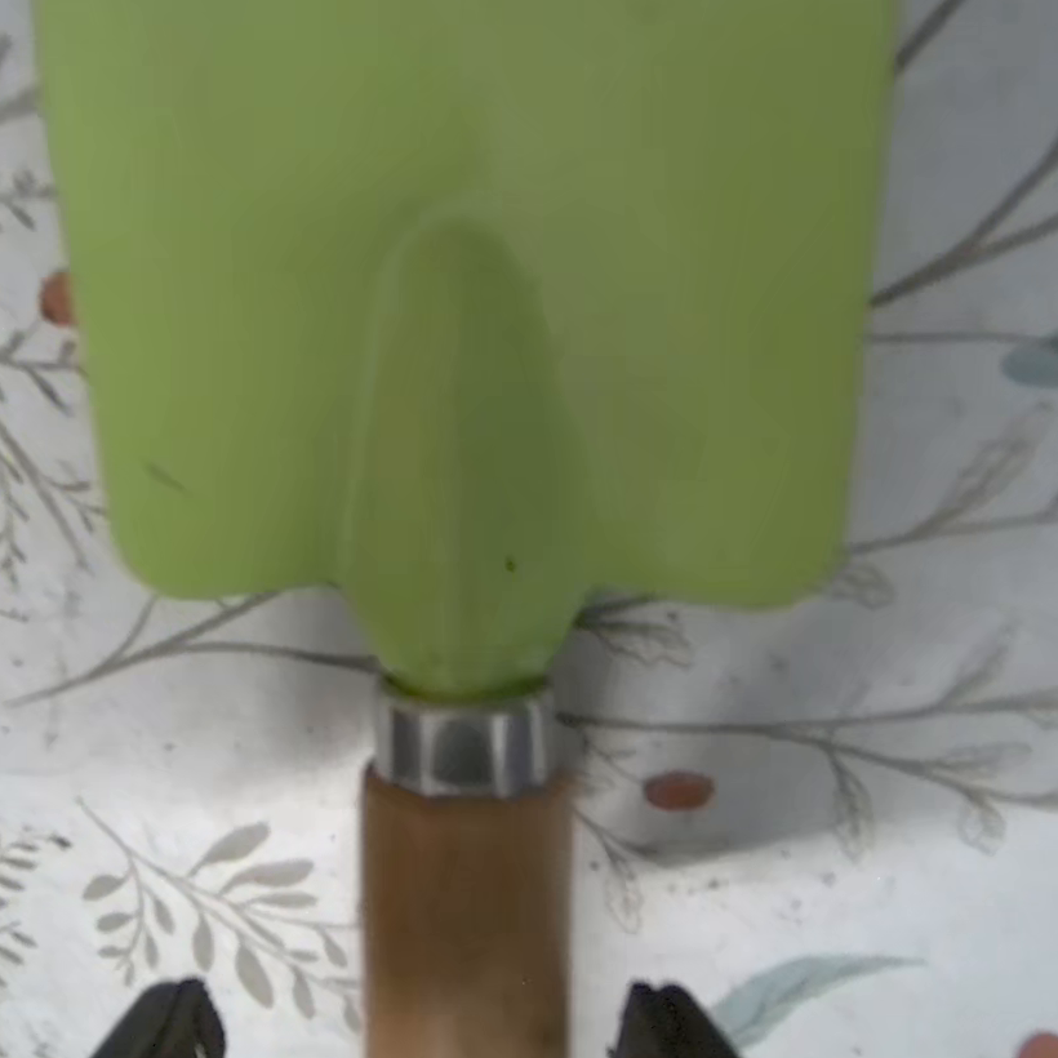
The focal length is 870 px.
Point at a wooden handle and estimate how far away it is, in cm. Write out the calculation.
Location: (499, 1038)
Edge pixels: (367, 1048), (567, 1050)
Apparent size = sqrt((567 - 367)^2 + (1050 - 1048)^2) = 200 px
True size ≈ 2.1 cm
Depth = focal length * true size / apparent size = 870 * 2.1 / 200 = 9.1 cm
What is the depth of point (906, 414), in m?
0.09
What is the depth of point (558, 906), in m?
0.09
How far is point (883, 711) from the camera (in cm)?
10.0
